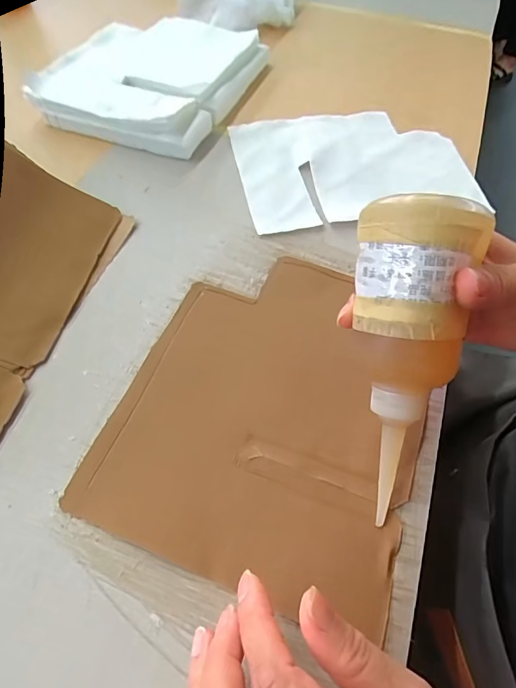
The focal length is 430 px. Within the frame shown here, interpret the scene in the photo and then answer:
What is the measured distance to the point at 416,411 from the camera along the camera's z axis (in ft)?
0.759

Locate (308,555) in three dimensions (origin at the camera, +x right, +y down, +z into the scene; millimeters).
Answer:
(29, 120, 244)

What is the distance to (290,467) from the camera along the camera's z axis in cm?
26.8

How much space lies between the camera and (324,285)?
353 mm

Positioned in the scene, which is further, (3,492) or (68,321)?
(68,321)

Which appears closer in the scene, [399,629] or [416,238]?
[416,238]

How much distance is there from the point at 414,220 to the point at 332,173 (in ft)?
0.819

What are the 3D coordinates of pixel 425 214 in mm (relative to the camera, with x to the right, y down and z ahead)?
(77, -59, 197)

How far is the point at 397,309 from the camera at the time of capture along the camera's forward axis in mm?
210

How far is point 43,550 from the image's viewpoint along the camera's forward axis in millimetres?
241

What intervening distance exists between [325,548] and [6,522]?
0.184 metres

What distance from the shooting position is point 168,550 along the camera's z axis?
23.9cm

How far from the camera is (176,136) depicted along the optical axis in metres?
0.419

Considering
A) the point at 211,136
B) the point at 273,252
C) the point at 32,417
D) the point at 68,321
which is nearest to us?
the point at 32,417

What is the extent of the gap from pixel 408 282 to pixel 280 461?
5.30 inches

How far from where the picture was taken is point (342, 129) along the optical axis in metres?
0.464

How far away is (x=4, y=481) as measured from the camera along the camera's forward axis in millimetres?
261

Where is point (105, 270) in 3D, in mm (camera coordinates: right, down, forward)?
(-126, -61, 356)

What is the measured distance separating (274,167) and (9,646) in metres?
0.420

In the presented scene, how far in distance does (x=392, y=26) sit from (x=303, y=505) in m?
0.721

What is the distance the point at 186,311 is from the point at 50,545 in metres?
0.178

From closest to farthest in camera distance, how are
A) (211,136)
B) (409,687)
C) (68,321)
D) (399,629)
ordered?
(409,687)
(399,629)
(68,321)
(211,136)
